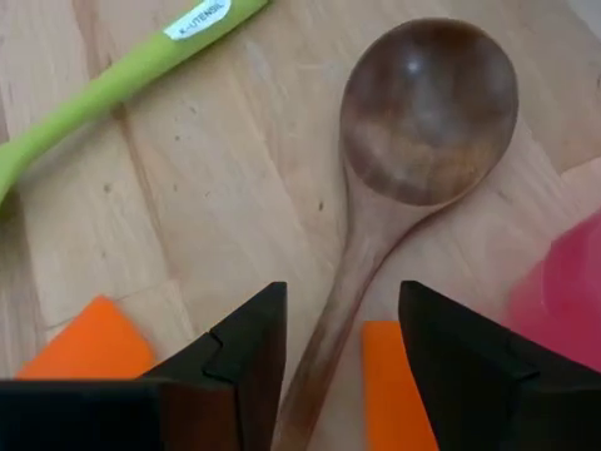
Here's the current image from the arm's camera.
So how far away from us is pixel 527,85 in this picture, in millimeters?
The camera is 157 millimeters from pixel 527,85.
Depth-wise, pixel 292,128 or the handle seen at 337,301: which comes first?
That would be the handle seen at 337,301.
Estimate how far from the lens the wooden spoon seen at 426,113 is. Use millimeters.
139 millimeters or so.
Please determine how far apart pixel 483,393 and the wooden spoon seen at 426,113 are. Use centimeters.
About 10.0 centimeters apart.
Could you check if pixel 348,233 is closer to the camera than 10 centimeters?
No.
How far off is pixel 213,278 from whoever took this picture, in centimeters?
Close to 14.1 centimeters.
